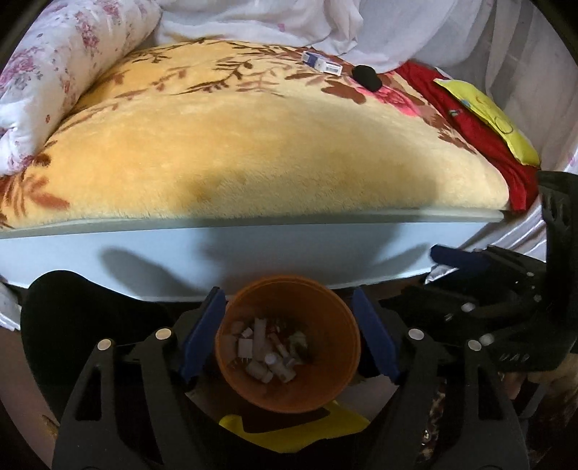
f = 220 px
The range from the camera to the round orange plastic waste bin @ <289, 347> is 20 inches.
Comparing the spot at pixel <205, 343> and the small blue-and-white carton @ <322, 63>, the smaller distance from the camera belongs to the spot at pixel <205, 343>.
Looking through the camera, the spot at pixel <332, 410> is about 15 inches away.
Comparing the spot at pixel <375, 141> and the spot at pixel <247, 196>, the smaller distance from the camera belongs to the spot at pixel <247, 196>.
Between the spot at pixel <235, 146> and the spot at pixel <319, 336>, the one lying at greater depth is the spot at pixel <319, 336>.
